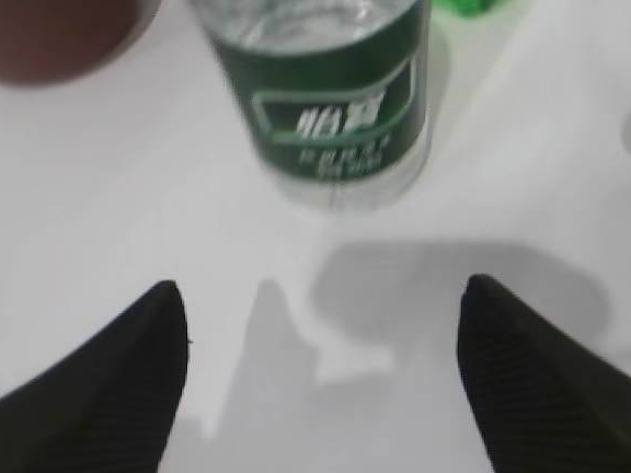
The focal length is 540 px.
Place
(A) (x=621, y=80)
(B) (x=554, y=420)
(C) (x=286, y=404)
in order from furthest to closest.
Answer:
(A) (x=621, y=80), (C) (x=286, y=404), (B) (x=554, y=420)

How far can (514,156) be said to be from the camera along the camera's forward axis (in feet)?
0.516

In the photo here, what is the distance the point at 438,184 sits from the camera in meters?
0.155

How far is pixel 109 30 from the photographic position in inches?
8.19

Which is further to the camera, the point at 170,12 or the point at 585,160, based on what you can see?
the point at 170,12

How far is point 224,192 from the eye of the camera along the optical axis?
16.2cm

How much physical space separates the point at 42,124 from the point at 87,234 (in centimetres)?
5.5

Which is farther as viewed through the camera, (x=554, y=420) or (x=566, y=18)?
(x=566, y=18)

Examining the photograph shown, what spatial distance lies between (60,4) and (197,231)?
10.0 cm

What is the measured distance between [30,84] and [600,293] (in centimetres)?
20.1

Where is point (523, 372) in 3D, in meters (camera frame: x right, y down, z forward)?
(0.035, 0.023, 0.091)

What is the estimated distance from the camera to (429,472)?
0.387 feet

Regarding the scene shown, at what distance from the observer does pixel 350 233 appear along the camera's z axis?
0.491 feet

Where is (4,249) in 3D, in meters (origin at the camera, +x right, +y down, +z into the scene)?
(-0.091, 0.004, 0.162)

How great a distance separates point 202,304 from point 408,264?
56 mm

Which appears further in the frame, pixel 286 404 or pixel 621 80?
pixel 621 80

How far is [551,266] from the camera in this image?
5.42 inches

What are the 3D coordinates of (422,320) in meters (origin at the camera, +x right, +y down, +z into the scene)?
(0.027, 0.021, 0.135)

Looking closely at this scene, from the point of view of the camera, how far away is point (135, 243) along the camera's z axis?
0.516ft

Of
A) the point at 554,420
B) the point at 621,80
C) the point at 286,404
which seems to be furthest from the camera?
the point at 621,80

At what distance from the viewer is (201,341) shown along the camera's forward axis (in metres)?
0.139

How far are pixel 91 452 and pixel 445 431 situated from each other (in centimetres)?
7.5

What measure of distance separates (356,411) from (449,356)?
26 millimetres
